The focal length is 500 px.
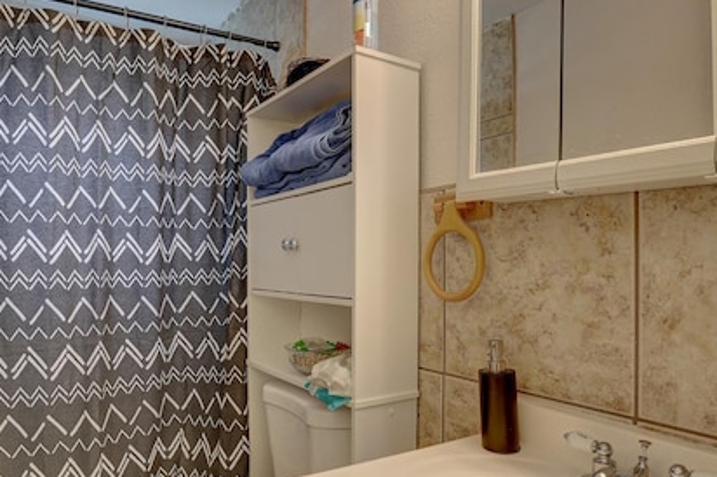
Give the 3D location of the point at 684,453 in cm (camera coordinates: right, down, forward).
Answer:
(48, 32, 76)

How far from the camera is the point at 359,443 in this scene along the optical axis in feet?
3.66

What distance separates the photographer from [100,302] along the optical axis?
5.10 feet

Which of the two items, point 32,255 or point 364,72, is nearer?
point 364,72

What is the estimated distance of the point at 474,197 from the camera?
101cm

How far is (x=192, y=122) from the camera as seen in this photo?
5.73ft

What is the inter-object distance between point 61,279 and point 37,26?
79 cm

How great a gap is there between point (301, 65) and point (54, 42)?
2.68 ft

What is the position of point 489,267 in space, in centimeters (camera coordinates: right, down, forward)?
(27, 6, 108)

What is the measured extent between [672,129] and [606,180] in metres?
0.10

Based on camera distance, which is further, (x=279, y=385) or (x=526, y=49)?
(x=279, y=385)

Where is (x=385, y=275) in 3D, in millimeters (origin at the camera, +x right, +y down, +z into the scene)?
(58, 90, 1168)

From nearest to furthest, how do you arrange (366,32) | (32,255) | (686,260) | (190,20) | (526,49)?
(686,260)
(526,49)
(366,32)
(32,255)
(190,20)

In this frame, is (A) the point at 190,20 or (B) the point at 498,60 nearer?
(B) the point at 498,60

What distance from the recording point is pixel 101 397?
5.05 ft

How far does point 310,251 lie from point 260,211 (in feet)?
1.16

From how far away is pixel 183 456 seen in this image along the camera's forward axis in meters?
1.66

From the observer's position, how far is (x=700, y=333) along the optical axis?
787 mm

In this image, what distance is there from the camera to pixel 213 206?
1765mm

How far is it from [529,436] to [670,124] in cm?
59

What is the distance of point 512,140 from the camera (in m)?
0.98

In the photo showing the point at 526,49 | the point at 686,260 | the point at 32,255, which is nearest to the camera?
the point at 686,260

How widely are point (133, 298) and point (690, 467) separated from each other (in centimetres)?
152
